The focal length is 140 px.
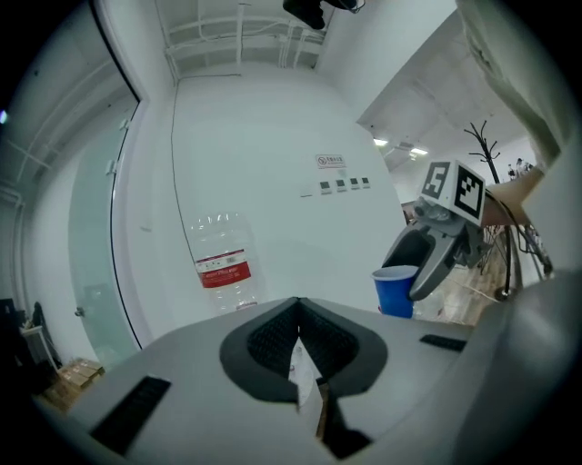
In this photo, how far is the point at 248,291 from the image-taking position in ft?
1.490

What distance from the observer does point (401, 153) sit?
10.663ft

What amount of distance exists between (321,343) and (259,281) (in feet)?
2.418

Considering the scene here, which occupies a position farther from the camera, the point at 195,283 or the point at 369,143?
the point at 369,143

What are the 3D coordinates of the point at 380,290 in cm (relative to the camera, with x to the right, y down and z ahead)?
(12.9, 8.6, 17.3)

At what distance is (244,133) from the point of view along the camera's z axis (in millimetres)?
834

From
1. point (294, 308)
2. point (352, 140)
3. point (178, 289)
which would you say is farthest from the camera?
point (352, 140)

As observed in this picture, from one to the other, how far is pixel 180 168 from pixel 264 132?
637mm

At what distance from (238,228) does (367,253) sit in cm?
91.1

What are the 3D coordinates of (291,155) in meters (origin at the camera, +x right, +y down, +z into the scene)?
(-0.010, -0.543, 0.897)

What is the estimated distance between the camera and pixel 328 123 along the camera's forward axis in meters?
1.036

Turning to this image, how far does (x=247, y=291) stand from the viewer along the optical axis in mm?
452

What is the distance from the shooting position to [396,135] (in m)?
2.995

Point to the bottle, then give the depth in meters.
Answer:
(223, 265), 0.407 meters

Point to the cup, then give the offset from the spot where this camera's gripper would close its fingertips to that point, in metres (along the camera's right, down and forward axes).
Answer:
[393,290], offset (0.129, 0.026, 0.045)

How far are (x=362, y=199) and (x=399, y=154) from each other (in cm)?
423.5

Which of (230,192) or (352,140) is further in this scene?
(352,140)

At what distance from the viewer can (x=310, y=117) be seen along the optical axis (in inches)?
39.19

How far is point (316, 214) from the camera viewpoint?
0.883 metres
